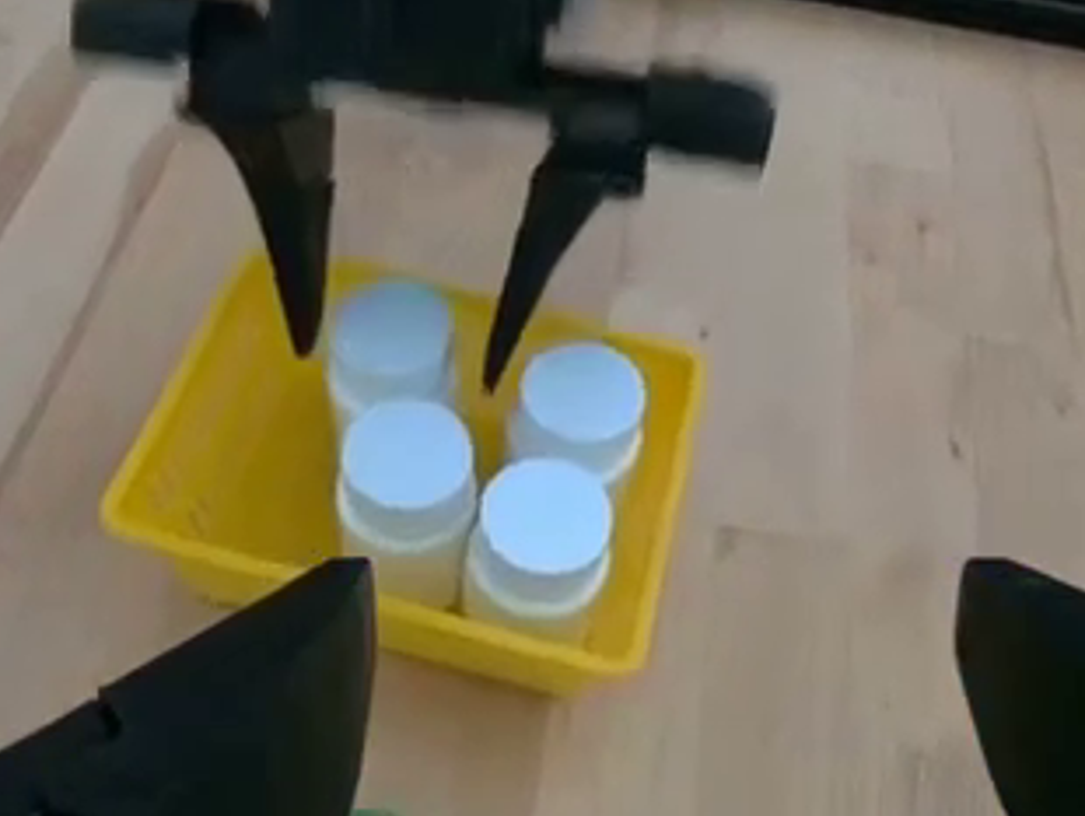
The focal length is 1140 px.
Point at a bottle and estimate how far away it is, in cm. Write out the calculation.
Pixel: (411, 453)
Opposite edges: (337, 504), (474, 504)
Size in pixels = 474 - 337 = 137 px
Real size ≈ 3.7 cm
Distance = focal length × real size / size in pixels = 1140 × 3.7 / 137 = 30.8 cm
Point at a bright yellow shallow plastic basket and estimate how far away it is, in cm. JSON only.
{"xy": [222, 488], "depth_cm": 36.8}
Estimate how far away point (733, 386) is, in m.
0.422
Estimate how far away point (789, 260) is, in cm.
46.1
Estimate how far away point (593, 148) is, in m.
0.286
